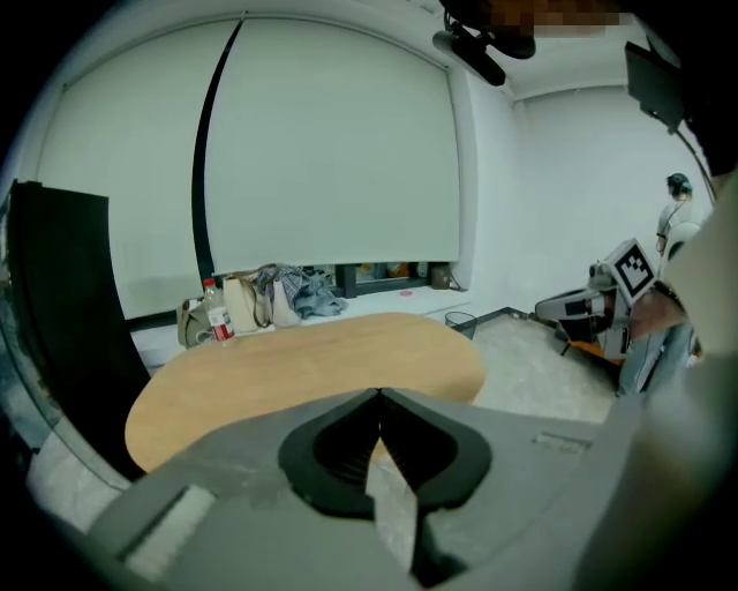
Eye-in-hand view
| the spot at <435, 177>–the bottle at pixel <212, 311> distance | 1.426 meters |
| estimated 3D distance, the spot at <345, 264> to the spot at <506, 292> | 1.733 meters |
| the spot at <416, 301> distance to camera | 1.121 meters |
